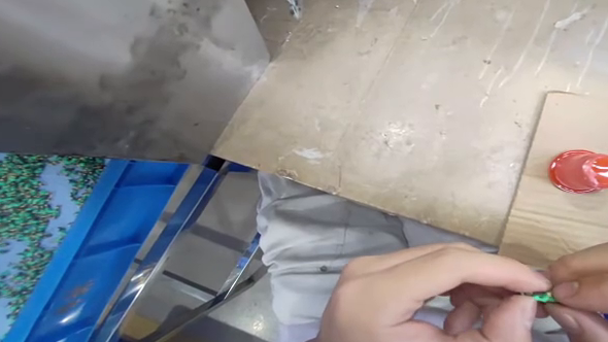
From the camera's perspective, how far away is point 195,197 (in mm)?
556

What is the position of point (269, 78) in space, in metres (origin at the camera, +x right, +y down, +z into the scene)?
(-0.024, -0.094, 0.258)

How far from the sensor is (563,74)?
180 millimetres

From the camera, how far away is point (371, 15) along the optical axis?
22.9cm

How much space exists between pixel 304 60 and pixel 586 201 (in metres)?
0.242

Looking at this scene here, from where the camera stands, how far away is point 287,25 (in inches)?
9.99

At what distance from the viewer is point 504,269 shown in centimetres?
11.6

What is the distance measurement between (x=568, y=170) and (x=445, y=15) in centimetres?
16.8

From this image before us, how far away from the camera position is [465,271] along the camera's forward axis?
0.117 m

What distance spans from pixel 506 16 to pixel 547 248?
0.217 metres

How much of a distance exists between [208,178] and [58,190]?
0.277 meters

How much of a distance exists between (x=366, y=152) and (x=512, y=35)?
0.503 feet

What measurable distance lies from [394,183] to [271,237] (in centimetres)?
26.3

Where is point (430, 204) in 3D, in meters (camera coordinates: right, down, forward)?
(0.088, 0.032, 0.212)

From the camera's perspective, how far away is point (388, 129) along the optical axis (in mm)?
224

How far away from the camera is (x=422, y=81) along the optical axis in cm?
21.7

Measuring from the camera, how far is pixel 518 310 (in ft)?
0.373

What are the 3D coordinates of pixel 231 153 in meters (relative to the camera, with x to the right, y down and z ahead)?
(-0.051, -0.019, 0.268)
